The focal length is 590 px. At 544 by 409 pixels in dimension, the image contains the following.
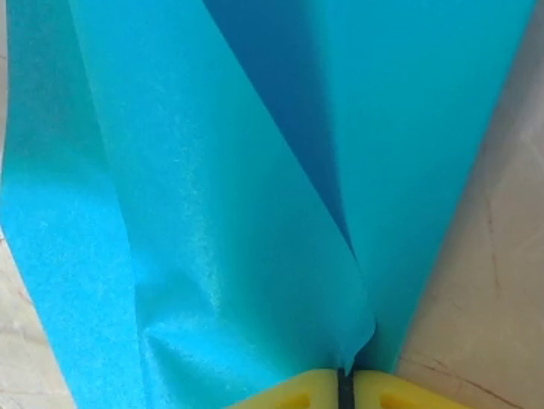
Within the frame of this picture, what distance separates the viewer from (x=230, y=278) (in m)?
0.090

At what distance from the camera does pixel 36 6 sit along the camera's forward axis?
0.108 m

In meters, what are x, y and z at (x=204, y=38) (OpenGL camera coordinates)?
(-0.009, 0.023, -0.081)

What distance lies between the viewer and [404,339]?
0.083 meters

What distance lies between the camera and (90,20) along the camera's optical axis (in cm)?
9.1

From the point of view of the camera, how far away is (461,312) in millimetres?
76

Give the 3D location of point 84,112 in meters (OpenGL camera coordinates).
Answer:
(-0.034, 0.017, -0.109)

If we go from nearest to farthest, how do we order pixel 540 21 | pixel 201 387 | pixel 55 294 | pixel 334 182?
1. pixel 540 21
2. pixel 334 182
3. pixel 201 387
4. pixel 55 294

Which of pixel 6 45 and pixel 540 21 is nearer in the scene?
pixel 540 21

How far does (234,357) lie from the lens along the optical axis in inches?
3.80

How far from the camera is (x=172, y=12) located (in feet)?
0.268

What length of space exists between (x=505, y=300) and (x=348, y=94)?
3.3cm

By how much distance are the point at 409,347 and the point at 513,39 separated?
46 mm

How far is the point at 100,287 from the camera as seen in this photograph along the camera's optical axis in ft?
0.414

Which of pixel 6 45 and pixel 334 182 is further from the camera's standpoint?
pixel 6 45

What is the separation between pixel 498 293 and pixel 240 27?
0.158 ft

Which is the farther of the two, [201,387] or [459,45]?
[201,387]

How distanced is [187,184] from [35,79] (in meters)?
0.047

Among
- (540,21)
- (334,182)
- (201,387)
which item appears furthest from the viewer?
(201,387)

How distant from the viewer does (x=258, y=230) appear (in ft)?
0.282

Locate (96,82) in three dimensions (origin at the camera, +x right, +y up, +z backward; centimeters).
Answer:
(-2.8, 1.9, -9.5)

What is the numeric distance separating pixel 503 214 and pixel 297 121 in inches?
1.14
